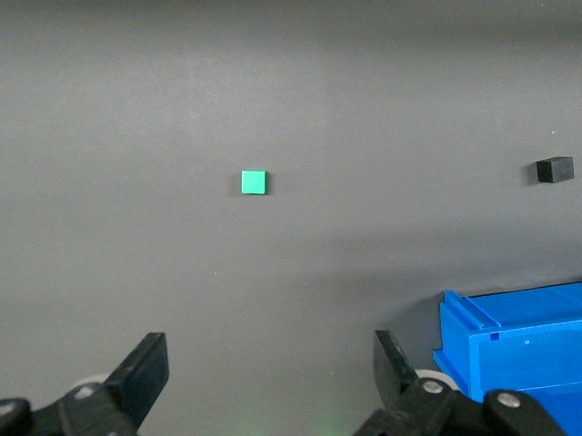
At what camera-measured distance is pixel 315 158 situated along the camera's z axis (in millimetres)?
581

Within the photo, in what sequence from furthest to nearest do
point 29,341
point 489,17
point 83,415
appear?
point 29,341 > point 489,17 > point 83,415

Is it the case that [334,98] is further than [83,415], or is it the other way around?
[334,98]

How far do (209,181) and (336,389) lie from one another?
45.3 cm

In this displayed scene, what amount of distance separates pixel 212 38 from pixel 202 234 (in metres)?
0.32

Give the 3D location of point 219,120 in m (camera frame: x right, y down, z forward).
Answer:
(-0.120, -0.164, 0.568)

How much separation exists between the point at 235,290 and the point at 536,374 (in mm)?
584

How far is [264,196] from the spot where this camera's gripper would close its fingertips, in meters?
0.44

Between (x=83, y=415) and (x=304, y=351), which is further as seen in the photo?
(x=304, y=351)

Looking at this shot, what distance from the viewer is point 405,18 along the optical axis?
538 millimetres

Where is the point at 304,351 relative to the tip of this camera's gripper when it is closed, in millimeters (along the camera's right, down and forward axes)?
(30, 179, 488)

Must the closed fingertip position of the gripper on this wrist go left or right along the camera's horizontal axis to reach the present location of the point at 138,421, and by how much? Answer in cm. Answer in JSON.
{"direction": "left", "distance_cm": 4.4}

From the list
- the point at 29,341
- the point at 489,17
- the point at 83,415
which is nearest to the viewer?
the point at 83,415

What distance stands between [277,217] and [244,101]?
19.7 cm

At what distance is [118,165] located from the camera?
58.2 centimetres

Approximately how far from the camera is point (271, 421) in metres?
0.68

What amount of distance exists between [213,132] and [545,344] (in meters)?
0.70

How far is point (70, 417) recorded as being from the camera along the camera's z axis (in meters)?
0.10

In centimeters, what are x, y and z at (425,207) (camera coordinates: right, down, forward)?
(22.3, -2.4, 59.8)

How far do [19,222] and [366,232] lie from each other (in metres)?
0.60

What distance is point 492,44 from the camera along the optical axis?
54.5 cm

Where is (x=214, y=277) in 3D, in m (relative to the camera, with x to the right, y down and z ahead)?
(-0.141, 0.098, 0.622)

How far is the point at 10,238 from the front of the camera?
606 millimetres

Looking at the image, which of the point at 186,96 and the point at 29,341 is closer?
the point at 186,96

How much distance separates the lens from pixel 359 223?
0.60 m

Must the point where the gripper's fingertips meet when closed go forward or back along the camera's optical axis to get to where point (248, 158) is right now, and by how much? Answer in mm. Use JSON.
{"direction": "forward", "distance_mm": 417}

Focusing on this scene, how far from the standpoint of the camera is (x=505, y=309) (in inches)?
21.86
